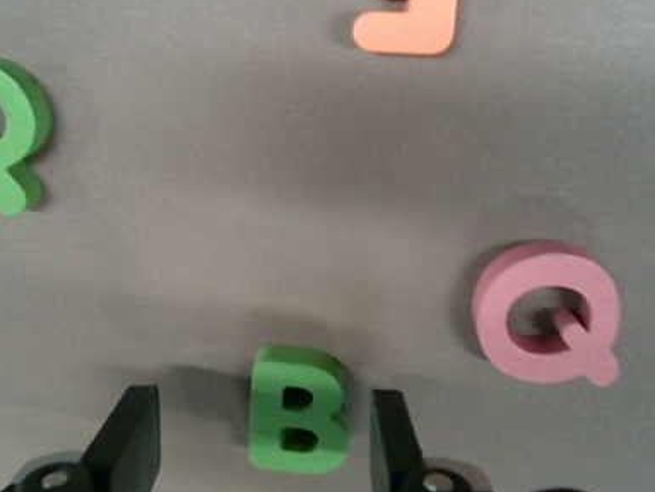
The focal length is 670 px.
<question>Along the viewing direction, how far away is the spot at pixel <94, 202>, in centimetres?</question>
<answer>15.3 centimetres.</answer>
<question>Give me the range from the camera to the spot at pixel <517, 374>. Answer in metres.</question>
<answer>0.157 metres.</answer>
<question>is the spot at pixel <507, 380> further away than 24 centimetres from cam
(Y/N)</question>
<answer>N.</answer>
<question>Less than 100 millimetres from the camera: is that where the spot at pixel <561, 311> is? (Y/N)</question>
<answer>N.</answer>
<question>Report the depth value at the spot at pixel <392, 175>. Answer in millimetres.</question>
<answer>149 millimetres.</answer>
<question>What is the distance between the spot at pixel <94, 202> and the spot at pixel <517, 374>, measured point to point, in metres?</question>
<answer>0.106 metres.</answer>
